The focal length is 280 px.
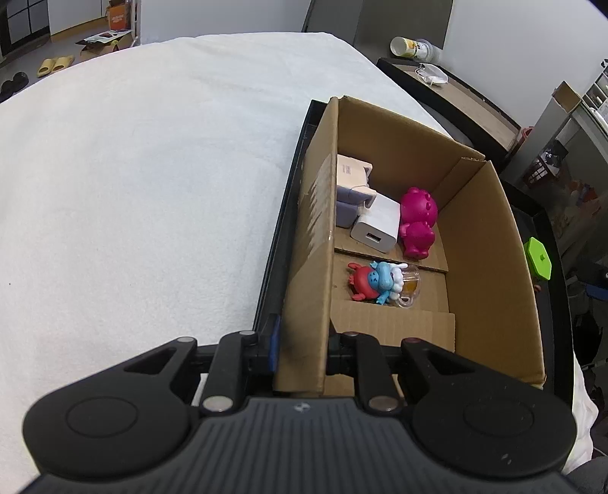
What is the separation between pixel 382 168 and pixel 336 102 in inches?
3.19

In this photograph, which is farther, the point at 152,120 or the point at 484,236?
the point at 152,120

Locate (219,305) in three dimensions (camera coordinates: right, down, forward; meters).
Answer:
(-0.058, 0.035, 0.189)

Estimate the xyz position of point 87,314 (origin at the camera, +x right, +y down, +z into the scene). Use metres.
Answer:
(-0.155, 0.043, 0.158)

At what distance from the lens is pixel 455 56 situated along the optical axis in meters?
0.681

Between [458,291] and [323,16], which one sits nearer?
[458,291]

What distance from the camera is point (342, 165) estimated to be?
8.18 inches

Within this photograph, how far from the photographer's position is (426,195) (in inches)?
8.89

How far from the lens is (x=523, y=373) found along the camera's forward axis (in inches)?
4.78

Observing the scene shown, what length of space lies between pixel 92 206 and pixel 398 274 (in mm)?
264

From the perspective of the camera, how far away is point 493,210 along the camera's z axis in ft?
0.602

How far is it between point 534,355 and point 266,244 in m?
0.206

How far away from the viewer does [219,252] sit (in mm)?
209

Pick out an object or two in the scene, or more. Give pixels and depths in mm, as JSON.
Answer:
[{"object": "plain brown cardboard box", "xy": [490, 243], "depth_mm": 184}]

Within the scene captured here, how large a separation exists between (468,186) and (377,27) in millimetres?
639

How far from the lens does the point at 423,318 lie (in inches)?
8.09

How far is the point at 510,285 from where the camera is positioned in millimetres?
155

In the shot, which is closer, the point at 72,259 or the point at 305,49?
the point at 72,259
